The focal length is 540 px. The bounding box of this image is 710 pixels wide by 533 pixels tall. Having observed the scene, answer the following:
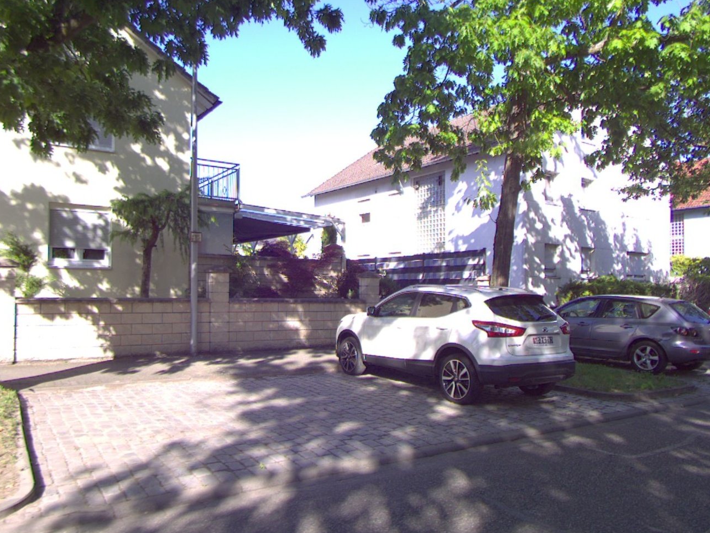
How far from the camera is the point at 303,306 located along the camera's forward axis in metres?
12.5

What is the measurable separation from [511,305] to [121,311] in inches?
275

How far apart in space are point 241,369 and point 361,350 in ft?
6.93

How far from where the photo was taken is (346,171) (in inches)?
1230

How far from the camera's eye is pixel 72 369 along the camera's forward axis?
8.41 metres

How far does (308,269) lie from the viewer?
47.9ft

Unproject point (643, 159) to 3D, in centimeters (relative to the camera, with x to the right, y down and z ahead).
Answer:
(821, -296, 1683)

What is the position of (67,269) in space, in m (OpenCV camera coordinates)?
(-6.62, 0.07, 11.88)

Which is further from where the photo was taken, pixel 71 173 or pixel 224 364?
pixel 71 173

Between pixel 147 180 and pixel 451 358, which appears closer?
pixel 451 358

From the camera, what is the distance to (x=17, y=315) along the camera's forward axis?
8959mm

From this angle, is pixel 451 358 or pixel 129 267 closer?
pixel 451 358

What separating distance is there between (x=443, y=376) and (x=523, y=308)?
1426 mm

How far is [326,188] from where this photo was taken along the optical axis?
31455 millimetres

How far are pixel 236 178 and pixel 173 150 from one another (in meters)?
1.89

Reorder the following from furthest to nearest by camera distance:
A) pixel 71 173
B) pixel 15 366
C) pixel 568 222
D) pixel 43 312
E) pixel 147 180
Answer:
pixel 568 222
pixel 147 180
pixel 71 173
pixel 43 312
pixel 15 366

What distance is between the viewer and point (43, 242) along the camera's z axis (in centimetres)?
1163

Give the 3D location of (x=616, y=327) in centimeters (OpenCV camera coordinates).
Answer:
(522, 118, 1168)

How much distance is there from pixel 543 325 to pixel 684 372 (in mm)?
4917

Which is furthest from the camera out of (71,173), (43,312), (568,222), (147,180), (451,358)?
(568,222)

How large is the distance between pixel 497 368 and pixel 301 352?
4878 mm

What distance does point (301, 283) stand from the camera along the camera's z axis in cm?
1577

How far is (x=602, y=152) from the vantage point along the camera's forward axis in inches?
608
